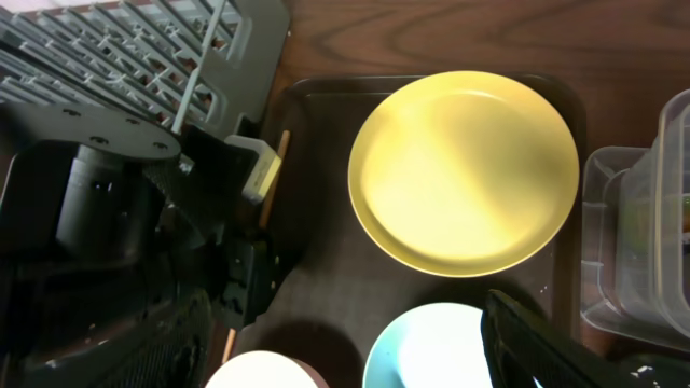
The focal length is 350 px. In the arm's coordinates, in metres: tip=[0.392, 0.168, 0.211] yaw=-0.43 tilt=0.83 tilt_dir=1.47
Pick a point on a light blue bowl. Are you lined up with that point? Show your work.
Light blue bowl: at (427, 350)
Spot straight below the gripper: (427, 319)
Offset right in the picture ≈ -0.003 m
Offset up in the picture ≈ -0.024 m
Picture right, in the arm's axes = (cos(yaw), sin(yaw)) = (cos(-0.43), sin(-0.43)) = (0.909, -0.417)
Picture up, in the arm's axes = (-sin(yaw), cos(yaw)) = (0.417, 0.909)
Move = offset right * picture right + offset up * picture up = -0.003 * (0.909, -0.417) + (-0.024) * (0.417, 0.909) = (-0.013, -0.021) m
New position = tip + move = (0.392, 0.168) + (-0.013, -0.021) = (0.379, 0.147) m
Length of the move = sqrt((-0.013)^2 + (-0.021)^2) = 0.025 m
Lined up (within 0.02 m)? 0.025 >= 0.02, so no
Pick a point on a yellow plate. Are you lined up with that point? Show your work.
Yellow plate: at (464, 170)
Spot straight below the gripper: (427, 319)
Offset right in the picture ≈ 0.039 m
Offset up in the picture ≈ 0.124 m
Picture right, in the arm's axes = (cos(yaw), sin(yaw)) = (cos(-0.43), sin(-0.43)) = (0.909, -0.417)
Picture up, in the arm's axes = (-sin(yaw), cos(yaw)) = (0.417, 0.909)
Move = offset right * picture right + offset up * picture up = 0.039 * (0.909, -0.417) + 0.124 * (0.417, 0.909) = (0.087, 0.096) m
New position = tip + move = (0.392, 0.168) + (0.087, 0.096) = (0.479, 0.264) m
Length of the move = sqrt(0.087^2 + 0.096^2) = 0.130 m
Lined up (within 0.02 m)? 0.130 >= 0.02, so no
